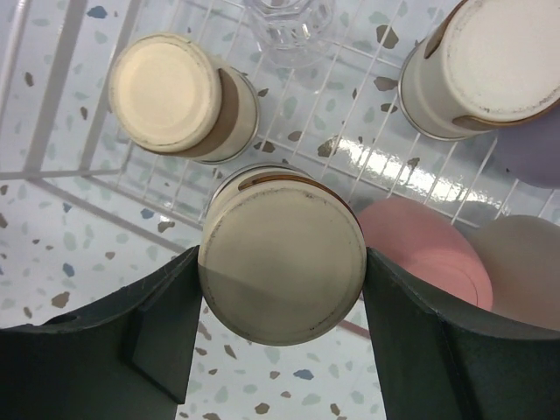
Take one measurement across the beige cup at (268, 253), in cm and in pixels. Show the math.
Real span ≈ 6.1 cm
Opposite edges: (202, 241), (364, 271)
Apparent span = √((364 − 202)² + (271 − 241)²) = 165 px
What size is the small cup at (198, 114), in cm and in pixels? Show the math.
Real span ≈ 10.2 cm
Opposite edges: (115, 62), (247, 144)
Apparent span = √((247 − 115)² + (144 − 62)²) = 155 px
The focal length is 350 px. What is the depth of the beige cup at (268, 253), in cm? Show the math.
Depth = focal length × real span ÷ apparent span = 350 × 6.1 ÷ 165 = 12.9 cm
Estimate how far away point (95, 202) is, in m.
0.346
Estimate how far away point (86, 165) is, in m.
0.341
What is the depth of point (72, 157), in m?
0.342
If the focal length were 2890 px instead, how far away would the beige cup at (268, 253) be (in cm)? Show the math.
Depth = focal length × real span ÷ apparent span = 2890 × 6.1 ÷ 165 = 106.8 cm
